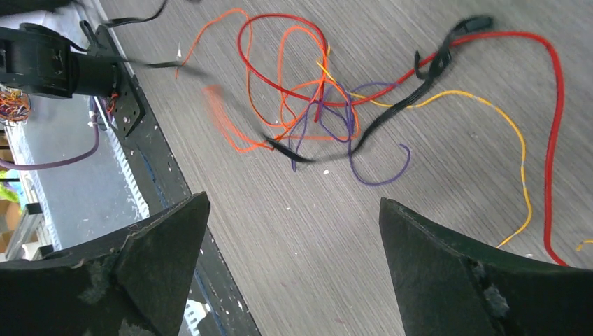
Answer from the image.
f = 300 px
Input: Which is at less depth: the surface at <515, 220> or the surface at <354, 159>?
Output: The surface at <515, 220>.
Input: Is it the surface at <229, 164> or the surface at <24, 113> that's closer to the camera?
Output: The surface at <229, 164>.
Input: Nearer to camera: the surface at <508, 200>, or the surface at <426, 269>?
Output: The surface at <426, 269>.
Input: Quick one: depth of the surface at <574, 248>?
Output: About 203 millimetres.
